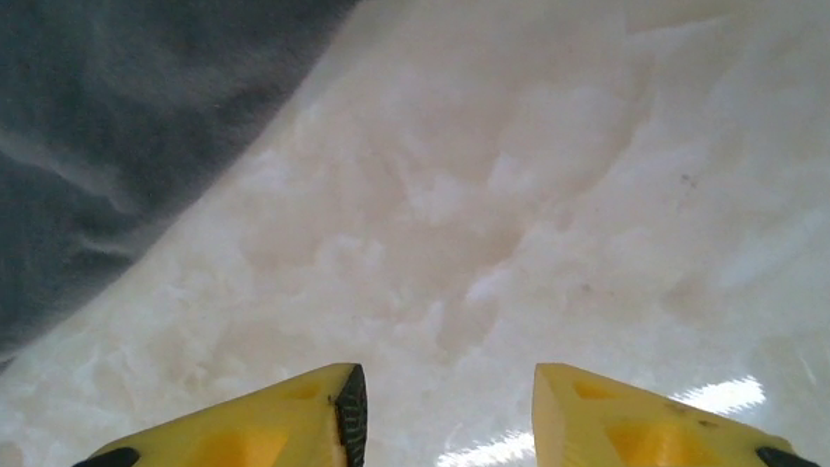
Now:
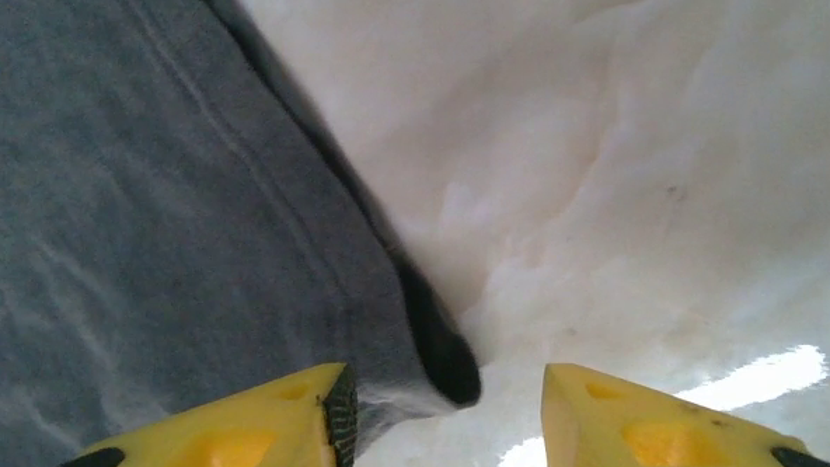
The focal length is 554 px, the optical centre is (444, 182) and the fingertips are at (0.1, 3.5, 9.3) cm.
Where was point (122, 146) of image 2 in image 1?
[184, 77]
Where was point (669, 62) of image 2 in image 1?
[697, 76]
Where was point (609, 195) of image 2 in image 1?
[634, 177]
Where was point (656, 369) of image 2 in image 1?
[653, 323]
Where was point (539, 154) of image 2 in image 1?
[581, 138]
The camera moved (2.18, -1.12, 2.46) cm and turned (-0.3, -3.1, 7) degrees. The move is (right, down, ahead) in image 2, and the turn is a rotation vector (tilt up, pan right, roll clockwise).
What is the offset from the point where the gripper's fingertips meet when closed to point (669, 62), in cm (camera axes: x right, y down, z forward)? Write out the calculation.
Match in image 1: (697, 76)
Lens distortion: small
With the camera's turn undone = (697, 76) rotated by (0.3, 3.1, -7) degrees = (719, 37)
Parallax in x = 719 - 669 = 50 px
Pixels from centre = 719 - 444 = 275 px
Depth = (focal length × move right - pixels from centre × move ahead) / parallax = (554 × 2.18 - 275 × 2.46) / 50 = (1207.72 - 676.5) / 50 = 531.22 / 50 = 10.6 cm
Right of the camera = (x - centre x) × depth / focal length = (669 - 444) × 10.6 / 554 = 4.3 cm
Down from the camera = (y - centre y) × depth / focal length = (62 - 182) × 10.6 / 554 = -2.3 cm
Offset = (right, down, depth) - fingertips = (4.3, -2.3, 10.6) - (0.1, 3.5, 9.3) = (4.2, -5.8, 1.3) cm
Between the fingers? no
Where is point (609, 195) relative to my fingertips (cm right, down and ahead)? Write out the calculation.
Match in image 1: (634, 177)
Lens distortion: small
With the camera's turn undone = (634, 177) rotated by (0.3, 3.1, -7) degrees = (666, 149)
Parallax in x = 666 - 609 = 57 px
Pixels from centre = 666 - 444 = 222 px
Depth = (focal length × move right - pixels from centre × move ahead) / parallax = (554 × 2.18 - 222 × 2.46) / 57 = (1207.72 - 546.12) / 57 = 661.6 / 57 = 11.6 cm
Right of the camera = (x - centre x) × depth / focal length = (609 - 444) × 11.6 / 554 = 3.5 cm
Down from the camera = (y - centre y) × depth / focal length = (195 - 182) × 11.6 / 554 = 0.3 cm
Offset = (right, down, depth) - fingertips = (3.5, 0.3, 11.6) - (0.1, 3.5, 9.3) = (3.4, -3.2, 2.3) cm
Between the fingers? no
